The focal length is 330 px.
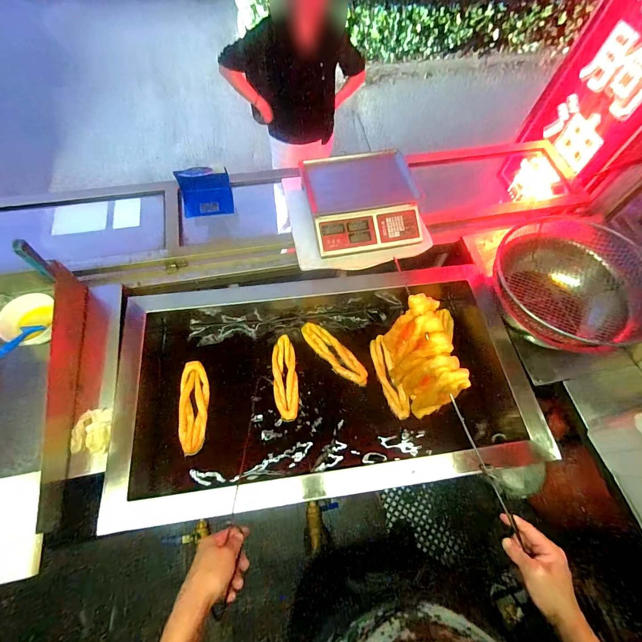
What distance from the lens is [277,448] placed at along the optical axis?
83.3 cm

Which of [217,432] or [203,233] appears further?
[203,233]

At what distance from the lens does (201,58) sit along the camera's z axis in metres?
1.57

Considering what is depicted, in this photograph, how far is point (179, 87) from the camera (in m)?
1.58

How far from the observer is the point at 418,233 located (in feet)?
3.14

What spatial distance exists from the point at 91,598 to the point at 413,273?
1.39 metres

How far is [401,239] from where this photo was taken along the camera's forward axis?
3.128ft

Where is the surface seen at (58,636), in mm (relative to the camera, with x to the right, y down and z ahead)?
(-720, 866, 917)

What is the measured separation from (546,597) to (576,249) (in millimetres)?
793

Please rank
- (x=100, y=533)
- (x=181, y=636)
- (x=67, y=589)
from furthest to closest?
(x=67, y=589), (x=100, y=533), (x=181, y=636)

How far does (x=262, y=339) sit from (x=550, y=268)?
82.3cm

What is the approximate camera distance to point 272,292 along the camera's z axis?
1091 mm

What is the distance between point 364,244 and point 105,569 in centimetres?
127.2

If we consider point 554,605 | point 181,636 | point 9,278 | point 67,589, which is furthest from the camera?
point 67,589

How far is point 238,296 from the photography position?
1.05 m

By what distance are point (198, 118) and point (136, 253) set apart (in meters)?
1.09

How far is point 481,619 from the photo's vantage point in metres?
0.74

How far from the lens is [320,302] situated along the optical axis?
101.3 cm

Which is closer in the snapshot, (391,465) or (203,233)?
(391,465)

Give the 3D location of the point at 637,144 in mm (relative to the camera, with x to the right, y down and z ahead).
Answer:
(910, -507, 960)

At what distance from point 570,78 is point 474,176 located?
1.733 feet

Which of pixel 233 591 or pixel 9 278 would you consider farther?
pixel 9 278

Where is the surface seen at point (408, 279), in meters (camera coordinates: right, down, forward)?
(0.279, -0.132, 1.073)
